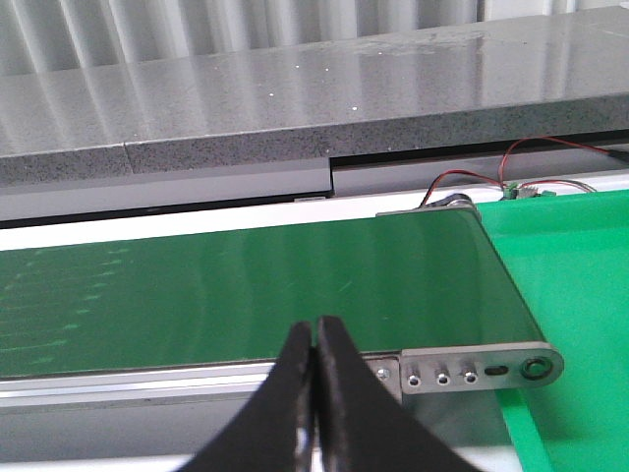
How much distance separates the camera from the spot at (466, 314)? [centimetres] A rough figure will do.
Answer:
around 27 centimetres
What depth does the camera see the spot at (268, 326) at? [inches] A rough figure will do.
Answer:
around 11 inches
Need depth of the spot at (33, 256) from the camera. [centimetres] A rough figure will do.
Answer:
around 39 centimetres
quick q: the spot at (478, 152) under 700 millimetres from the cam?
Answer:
yes
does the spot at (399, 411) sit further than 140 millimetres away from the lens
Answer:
no
